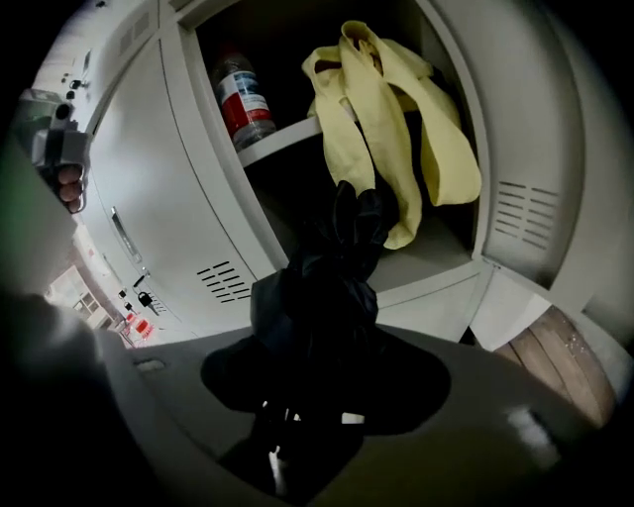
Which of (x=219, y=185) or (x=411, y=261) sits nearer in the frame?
(x=219, y=185)

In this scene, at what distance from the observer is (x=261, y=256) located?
152 mm

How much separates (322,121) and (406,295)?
8.59 inches

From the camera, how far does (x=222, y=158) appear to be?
0.357 feet

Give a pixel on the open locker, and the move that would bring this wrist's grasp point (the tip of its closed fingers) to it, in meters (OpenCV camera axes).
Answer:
[436, 277], offset (0.148, -0.020, 0.046)

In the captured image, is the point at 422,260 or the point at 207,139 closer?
the point at 207,139

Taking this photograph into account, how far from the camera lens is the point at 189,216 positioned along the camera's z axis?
13.1 cm

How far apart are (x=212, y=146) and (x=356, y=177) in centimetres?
14.0

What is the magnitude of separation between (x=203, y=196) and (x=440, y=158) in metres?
0.23

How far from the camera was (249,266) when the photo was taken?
0.523 ft

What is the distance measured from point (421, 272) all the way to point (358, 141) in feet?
0.55

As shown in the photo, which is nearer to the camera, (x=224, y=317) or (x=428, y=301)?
(x=428, y=301)

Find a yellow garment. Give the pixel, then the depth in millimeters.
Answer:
(387, 128), 115 millimeters

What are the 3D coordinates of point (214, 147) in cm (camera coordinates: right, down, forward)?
(-9.3, -9.2, 10.0)

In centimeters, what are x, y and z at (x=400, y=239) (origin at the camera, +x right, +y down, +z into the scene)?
(10.5, -1.5, 17.9)

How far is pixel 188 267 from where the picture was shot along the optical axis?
0.556 ft

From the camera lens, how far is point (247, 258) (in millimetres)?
154

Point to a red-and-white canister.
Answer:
(240, 98)

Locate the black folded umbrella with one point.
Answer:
[337, 271]

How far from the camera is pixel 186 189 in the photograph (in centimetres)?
11.6

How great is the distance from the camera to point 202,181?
0.11 meters
